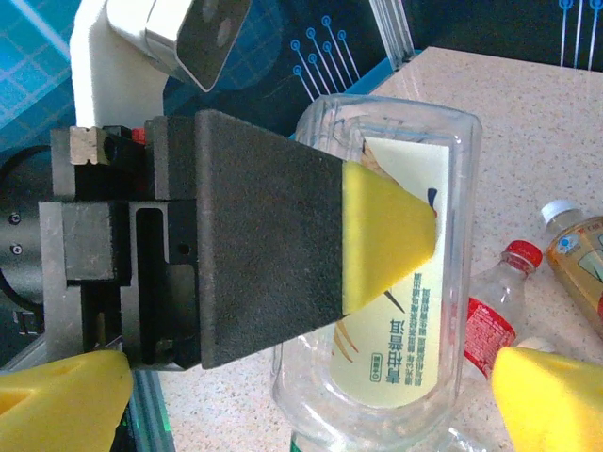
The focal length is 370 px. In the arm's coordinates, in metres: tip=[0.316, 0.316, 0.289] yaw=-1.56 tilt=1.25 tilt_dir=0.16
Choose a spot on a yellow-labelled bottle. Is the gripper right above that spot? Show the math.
Yellow-labelled bottle: pixel (575, 253)
Where the gripper would land: (308, 366)
Gap right in the picture ~ 0.139 m
Gap up in the picture ~ 0.150 m
Picture right, in the arm's axes = (cos(yaw), sin(yaw)) = (cos(-1.56), sin(-1.56)) = (0.011, -1.000)
Picture up, in the arm's axes = (-sin(yaw), cos(yaw)) = (1.000, 0.011)
Move = gap right * picture right + gap up * picture up = 0.139 * (0.011, -1.000) + 0.150 * (1.000, 0.011) = (0.152, -0.137) m
Target = tip + move = (0.316, 0.316) + (0.152, -0.137) = (0.468, 0.179) m
Distance to move = sqrt(0.152**2 + (-0.137)**2) = 0.205 m
Lined up (within 0.02 m)? 0.205 >= 0.02, so no
